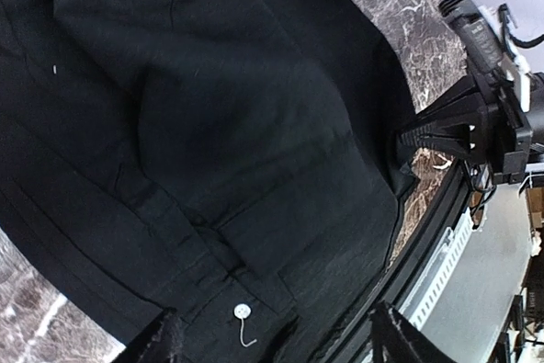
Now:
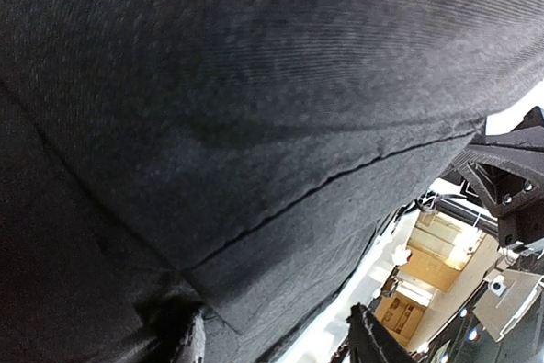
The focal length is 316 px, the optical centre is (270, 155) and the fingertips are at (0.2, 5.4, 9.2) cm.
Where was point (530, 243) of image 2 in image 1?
[504, 169]
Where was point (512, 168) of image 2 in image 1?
[445, 123]
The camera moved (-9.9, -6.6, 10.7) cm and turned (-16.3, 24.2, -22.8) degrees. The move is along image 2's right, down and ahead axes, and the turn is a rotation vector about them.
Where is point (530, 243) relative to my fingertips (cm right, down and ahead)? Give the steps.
In image 1: (504, 169)
Lens distortion: too large to triangulate
Depth by eye ≈ 16.6 cm
Right of the camera ≈ 18.7 cm
Down from the camera ≈ 6.3 cm
Offset = (right, down, depth) − fingertips = (18.7, 6.3, 16.6) − (0.2, 5.4, 9.2) = (18.5, 0.9, 7.4) cm
Between the fingers? no
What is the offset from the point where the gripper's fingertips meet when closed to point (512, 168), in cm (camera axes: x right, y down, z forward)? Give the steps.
In image 1: (445, 123)
Lens distortion: too large to triangulate
Depth by eye ≈ 16.2 cm
Right of the camera ≈ 15.6 cm
Down from the camera ≈ 0.8 cm
Offset = (right, down, depth) − fingertips = (15.6, 0.8, 16.2) − (0.2, 5.4, 9.2) = (15.4, -4.6, 7.0) cm
Between the fingers? no
